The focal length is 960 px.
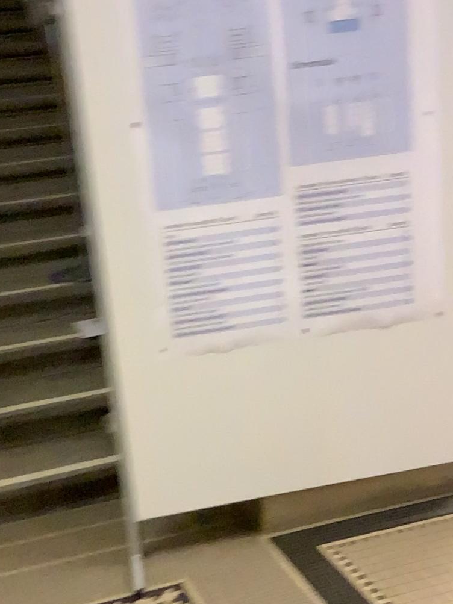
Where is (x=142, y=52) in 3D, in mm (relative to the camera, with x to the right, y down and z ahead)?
(-232, -688, 2669)

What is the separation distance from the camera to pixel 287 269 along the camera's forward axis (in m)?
2.90

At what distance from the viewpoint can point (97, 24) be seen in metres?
2.62

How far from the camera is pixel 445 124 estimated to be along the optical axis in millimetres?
2926

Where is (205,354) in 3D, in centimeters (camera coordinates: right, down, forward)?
(-6, 16, 288)

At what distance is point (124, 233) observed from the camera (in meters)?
2.73

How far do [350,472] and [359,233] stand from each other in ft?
2.54

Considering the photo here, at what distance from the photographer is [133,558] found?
9.50ft

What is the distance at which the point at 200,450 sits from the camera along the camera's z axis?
296 cm

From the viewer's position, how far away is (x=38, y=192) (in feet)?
15.6

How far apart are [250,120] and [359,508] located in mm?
1303

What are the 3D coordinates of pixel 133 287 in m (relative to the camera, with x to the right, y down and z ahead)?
(-0.27, -0.04, 2.77)

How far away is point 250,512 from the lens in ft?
10.3

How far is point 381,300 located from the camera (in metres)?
3.00
